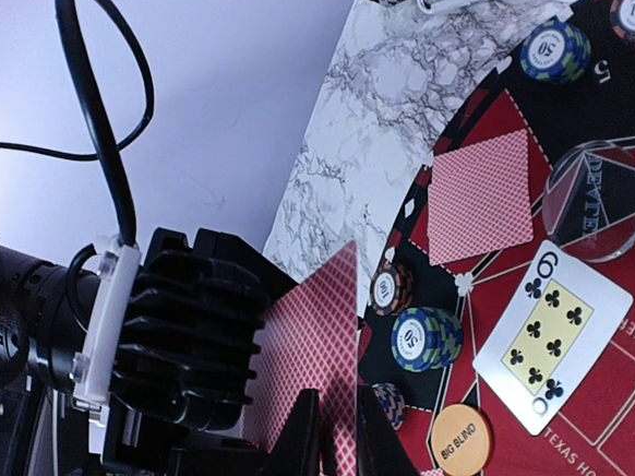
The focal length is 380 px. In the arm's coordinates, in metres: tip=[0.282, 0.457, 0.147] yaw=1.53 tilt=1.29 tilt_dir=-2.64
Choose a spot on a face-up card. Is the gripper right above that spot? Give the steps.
Face-up card: at (565, 311)
Going straight down, the gripper lands at: (336, 402)
Gap right in the picture: about 0.006 m
Gap up in the picture: about 0.033 m
Picture right, in the arm's axes = (cos(yaw), sin(yaw)) = (cos(1.53), sin(1.53)) = (0.041, 0.999)
Picture up, in the arm's axes = (-sin(yaw), cos(yaw)) = (-0.999, 0.041)
Move = gap right * picture right + gap up * picture up = 0.006 * (0.041, 0.999) + 0.033 * (-0.999, 0.041) = (-0.033, 0.007) m
Target = tip + move = (0.282, 0.457) + (-0.033, 0.007) = (0.249, 0.464) m
Distance to move = sqrt((-0.033)^2 + 0.007^2) = 0.034 m
Lined up (within 0.02 m)? 0.034 >= 0.02, so no
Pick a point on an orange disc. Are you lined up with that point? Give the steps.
Orange disc: at (462, 432)
Going straight down, the gripper lands at: (336, 402)
Gap right in the picture: about -0.073 m, after correcting for the viewing angle (in raw pixels, the point is right of the landing spot)
Gap up in the picture: about -0.024 m
Picture right, in the arm's axes = (cos(yaw), sin(yaw)) = (cos(1.53), sin(1.53)) = (0.041, 0.999)
Picture up, in the arm's axes = (-sin(yaw), cos(yaw)) = (-0.999, 0.041)
Move = gap right * picture right + gap up * picture up = -0.073 * (0.041, 0.999) + (-0.024) * (-0.999, 0.041) = (0.021, -0.074) m
Target = tip + move = (0.282, 0.457) + (0.021, -0.074) = (0.303, 0.383) m
Distance to move = sqrt(0.021^2 + (-0.074)^2) = 0.077 m
Lined up (within 0.02 m)? 0.077 >= 0.02, so no
